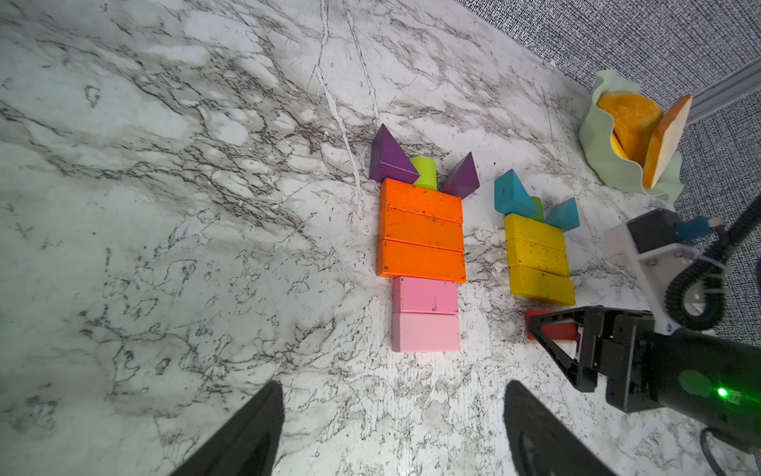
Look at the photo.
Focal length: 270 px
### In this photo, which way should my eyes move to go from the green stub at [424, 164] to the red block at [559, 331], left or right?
Right

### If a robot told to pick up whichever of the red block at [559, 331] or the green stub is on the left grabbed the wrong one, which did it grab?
The red block

